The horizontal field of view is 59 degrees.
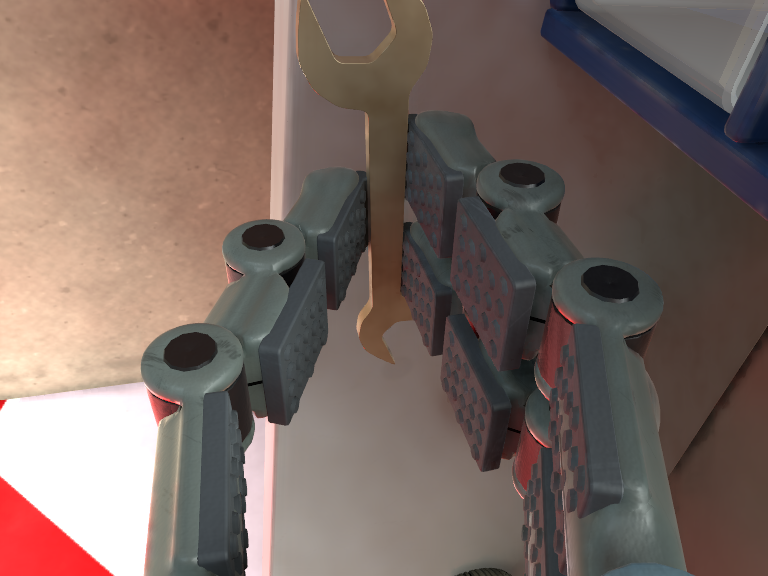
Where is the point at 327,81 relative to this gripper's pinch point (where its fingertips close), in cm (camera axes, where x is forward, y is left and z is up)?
(-2.1, 1.1, 2.4)

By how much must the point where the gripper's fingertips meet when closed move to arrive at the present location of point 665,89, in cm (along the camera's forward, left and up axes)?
(0.3, -6.1, 2.9)

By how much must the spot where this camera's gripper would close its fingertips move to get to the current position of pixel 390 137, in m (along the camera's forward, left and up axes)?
(-0.011, -0.001, 0.016)

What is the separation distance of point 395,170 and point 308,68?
0.092 ft

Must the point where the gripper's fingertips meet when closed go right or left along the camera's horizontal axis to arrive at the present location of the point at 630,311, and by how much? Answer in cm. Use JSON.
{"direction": "right", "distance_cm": 3.2}

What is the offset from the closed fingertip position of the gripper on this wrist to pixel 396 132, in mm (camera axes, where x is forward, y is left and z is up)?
(-11, -2, 17)

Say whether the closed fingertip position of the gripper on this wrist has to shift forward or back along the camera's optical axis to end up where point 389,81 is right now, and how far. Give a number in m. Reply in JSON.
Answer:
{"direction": "back", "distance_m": 0.018}

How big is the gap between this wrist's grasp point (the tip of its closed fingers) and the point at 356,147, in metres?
0.06

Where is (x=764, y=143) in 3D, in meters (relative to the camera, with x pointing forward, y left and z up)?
(0.133, -0.074, 0.028)

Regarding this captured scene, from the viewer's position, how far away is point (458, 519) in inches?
14.27

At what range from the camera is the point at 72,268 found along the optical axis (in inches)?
51.35

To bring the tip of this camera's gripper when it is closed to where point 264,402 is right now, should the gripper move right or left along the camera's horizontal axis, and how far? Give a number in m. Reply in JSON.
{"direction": "left", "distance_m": 0.020}

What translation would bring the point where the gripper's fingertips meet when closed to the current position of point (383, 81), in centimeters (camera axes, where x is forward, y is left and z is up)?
(-1.8, 0.0, 2.5)

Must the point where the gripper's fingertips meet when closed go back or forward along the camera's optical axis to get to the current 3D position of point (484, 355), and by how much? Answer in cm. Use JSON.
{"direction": "back", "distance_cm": 2.5}

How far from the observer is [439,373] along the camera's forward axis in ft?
0.91

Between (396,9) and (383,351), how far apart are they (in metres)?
0.08

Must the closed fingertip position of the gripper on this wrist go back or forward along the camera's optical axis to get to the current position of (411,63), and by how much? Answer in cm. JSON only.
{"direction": "back", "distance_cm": 1.9}

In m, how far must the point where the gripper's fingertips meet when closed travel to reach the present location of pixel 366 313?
0.03

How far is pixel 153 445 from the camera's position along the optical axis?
1421 mm
